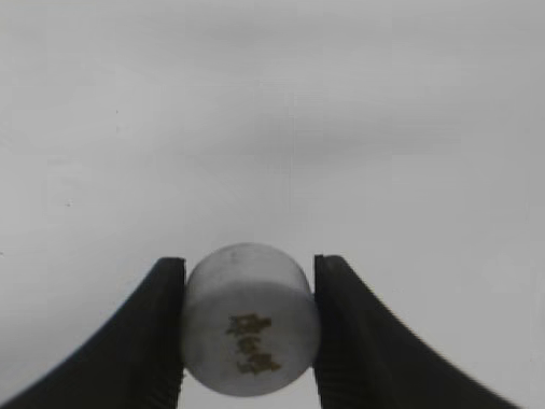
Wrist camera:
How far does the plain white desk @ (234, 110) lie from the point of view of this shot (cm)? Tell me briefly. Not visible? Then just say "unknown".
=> It's 33.1 cm away.
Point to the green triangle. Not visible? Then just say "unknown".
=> unknown
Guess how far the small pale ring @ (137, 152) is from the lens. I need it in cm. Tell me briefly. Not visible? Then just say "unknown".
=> unknown
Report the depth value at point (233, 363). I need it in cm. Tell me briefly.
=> Depth: 10.4 cm.
